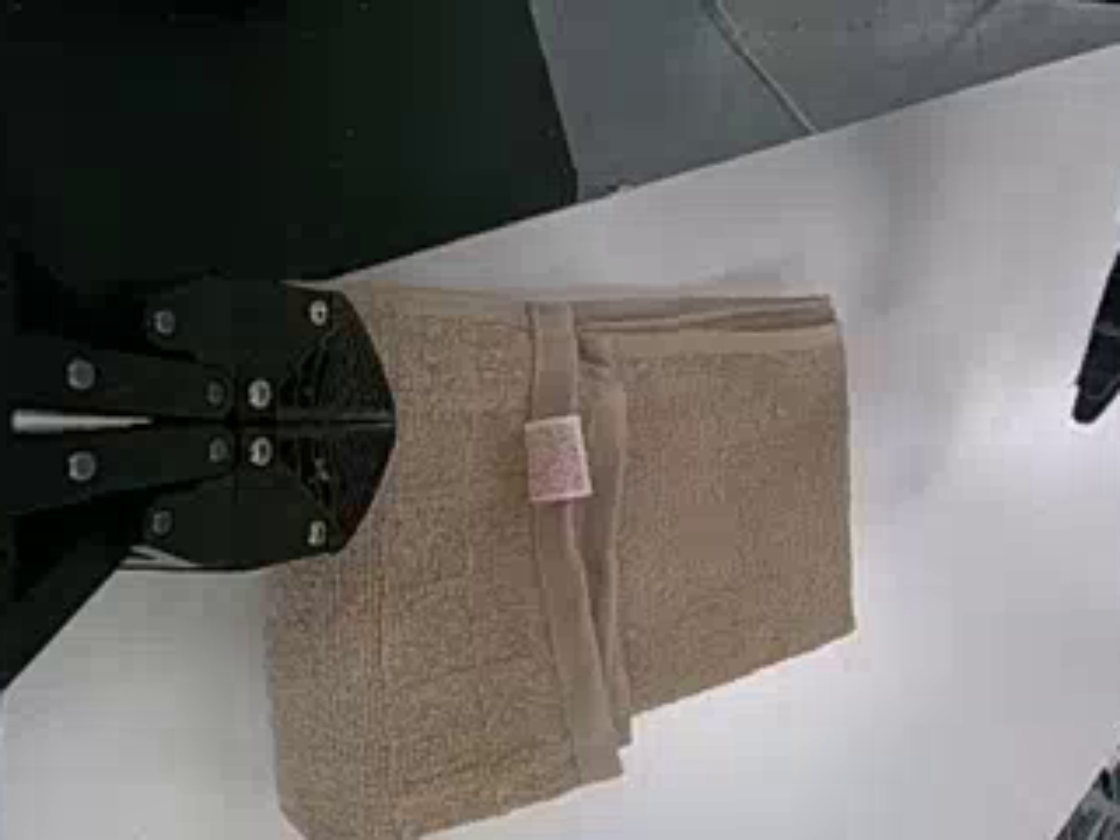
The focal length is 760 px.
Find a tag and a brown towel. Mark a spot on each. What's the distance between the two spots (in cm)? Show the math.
Tag: pixel (551, 435), depth ≈ 25.8 cm
Brown towel: pixel (509, 621), depth ≈ 27.3 cm
Offset across the image ≈ 6.9 cm
Depth offset = 27.3 - 25.8 = 1.5 cm
Distance = √(offset across the image² + depth offset²) = √(6.9² + 1.5²) = 7.1 cm
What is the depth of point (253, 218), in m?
0.66
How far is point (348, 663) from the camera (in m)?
0.24
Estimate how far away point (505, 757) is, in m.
0.27
